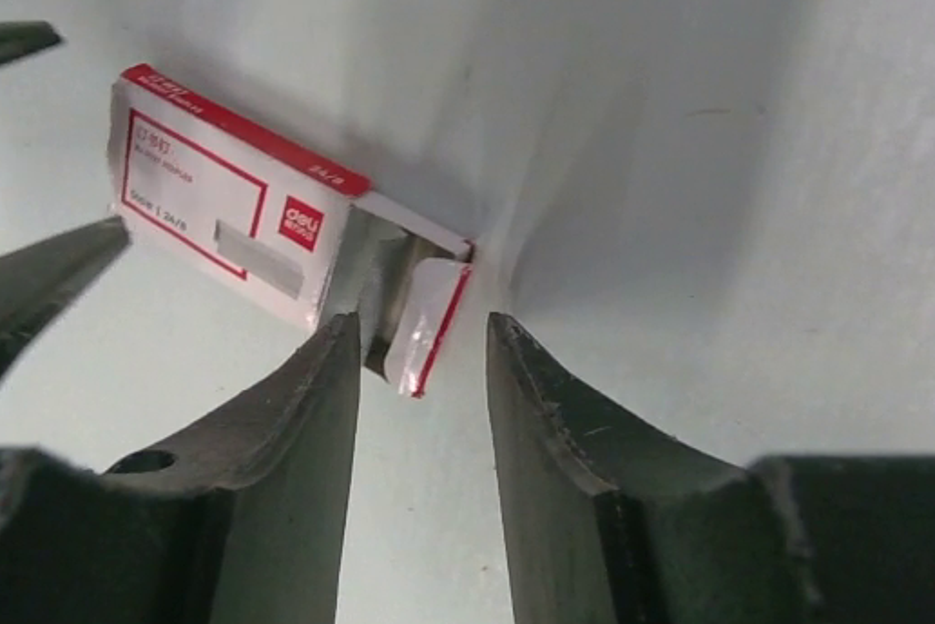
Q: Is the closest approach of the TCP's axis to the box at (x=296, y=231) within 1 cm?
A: no
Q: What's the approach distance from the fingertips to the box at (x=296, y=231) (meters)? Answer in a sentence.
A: Looking down the gripper's axis, the fingertips are behind the box at (x=296, y=231) by 0.019 m.
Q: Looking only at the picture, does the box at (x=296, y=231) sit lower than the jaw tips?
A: No.
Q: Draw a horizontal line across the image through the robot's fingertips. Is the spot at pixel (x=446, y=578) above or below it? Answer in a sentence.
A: The spot at pixel (x=446, y=578) appears below the robot's fingertips in the image.
